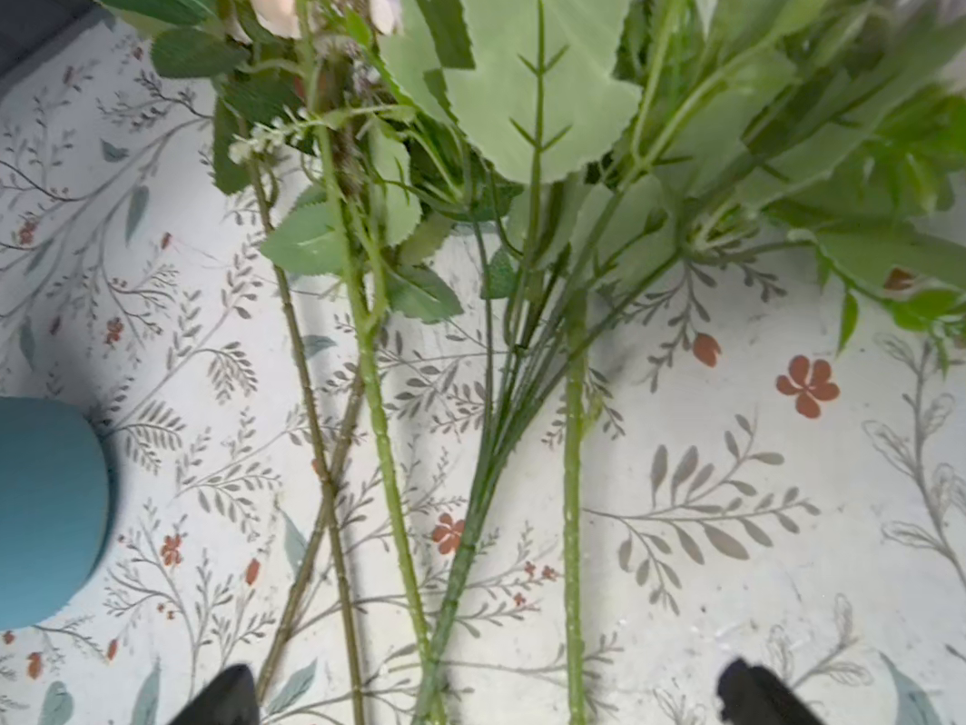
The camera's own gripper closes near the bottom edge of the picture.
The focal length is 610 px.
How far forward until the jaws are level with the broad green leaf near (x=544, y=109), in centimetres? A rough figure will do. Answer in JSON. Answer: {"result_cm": 10}
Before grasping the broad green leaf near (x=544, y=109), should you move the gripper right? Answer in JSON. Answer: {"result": true}
